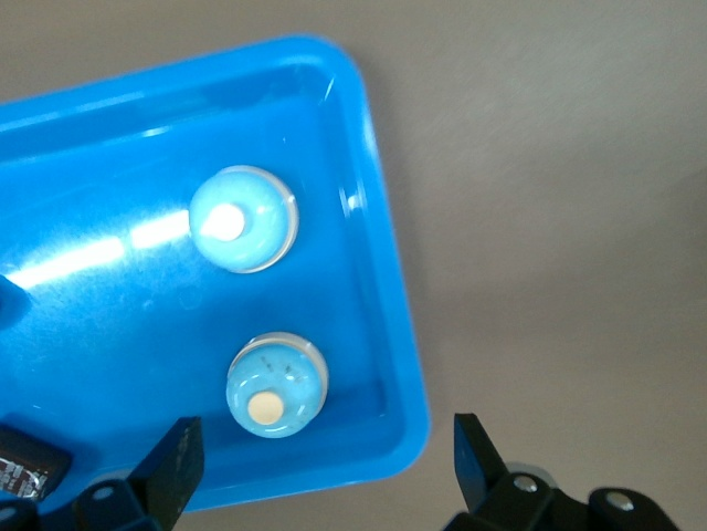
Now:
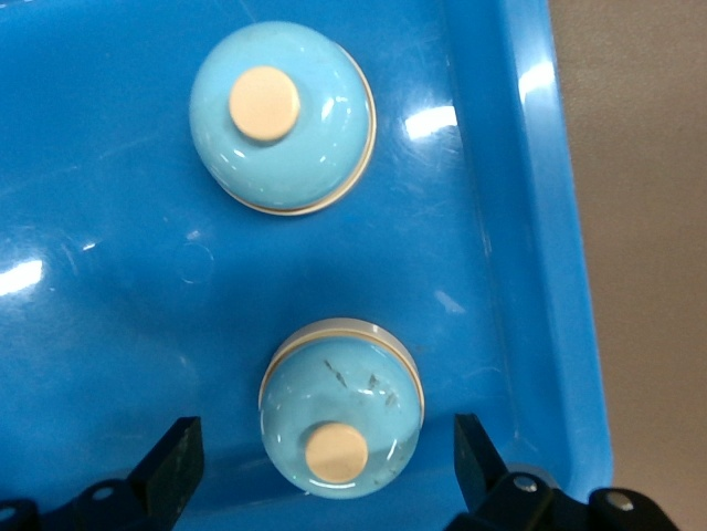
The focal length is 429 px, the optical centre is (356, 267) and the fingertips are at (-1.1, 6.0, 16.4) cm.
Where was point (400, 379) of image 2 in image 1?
[306, 368]
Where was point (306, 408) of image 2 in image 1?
[250, 384]
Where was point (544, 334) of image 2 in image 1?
[387, 342]
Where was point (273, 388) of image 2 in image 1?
[234, 373]
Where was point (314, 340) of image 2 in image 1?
[258, 345]
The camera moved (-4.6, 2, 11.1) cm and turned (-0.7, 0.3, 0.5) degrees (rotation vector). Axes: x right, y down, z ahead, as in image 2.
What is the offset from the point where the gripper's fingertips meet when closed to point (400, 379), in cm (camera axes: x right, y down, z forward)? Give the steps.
Same point in image 1: (306, 368)
Lens distortion: small
With the camera's turn undone = (306, 368) rotated by (0.7, -0.3, -0.5) degrees = (305, 363)
Disparity in x = 305 - 400 = -95 px
Pixels from centre = 305 - 356 = -51 px
Depth = (focal length * move right - pixels from centre * move ahead) / disparity = (429 * (-4.6) - (-51) * 11.1) / (-95) = (-1973.4 - (-566.1)) / (-95) = -1407.3 / (-95) = 14.8 cm
Right of the camera = (x - centre x) * depth / focal length = (400 - 356) * 14.8 / 429 = 1.5 cm
Down from the camera = (y - centre y) * depth / focal length = (379 - 267) * 14.8 / 429 = 3.9 cm
Offset = (right, down, depth) - fingertips = (1.5, 3.9, 14.8) - (-1.1, 6.0, 16.4) = (2.6, -2.1, -1.6) cm
If I closed now, would that point be between the fingertips? no
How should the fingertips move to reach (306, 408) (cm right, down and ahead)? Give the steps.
Same point in image 1: (250, 384)
Lens distortion: small
With the camera's turn undone = (250, 384) rotated by (0.7, -0.3, -0.5) degrees = (249, 379)
Disparity in x = 249 - 306 = -57 px
Pixels from centre = 249 - 356 = -107 px
Depth = (focal length * move right - pixels from centre * move ahead) / disparity = (429 * (-4.6) - (-107) * 11.1) / (-57) = (-1973.4 - (-1187.7)) / (-57) = -785.7 / (-57) = 13.8 cm
Right of the camera = (x - centre x) * depth / focal length = (306 - 356) * 13.8 / 429 = -1.6 cm
Down from the camera = (y - centre y) * depth / focal length = (408 - 267) * 13.8 / 429 = 4.5 cm
Offset = (right, down, depth) - fingertips = (-1.6, 4.5, 13.8) - (-1.1, 6.0, 16.4) = (-0.5, -1.5, -2.6) cm
If I closed now, would that point be between the fingertips? maybe
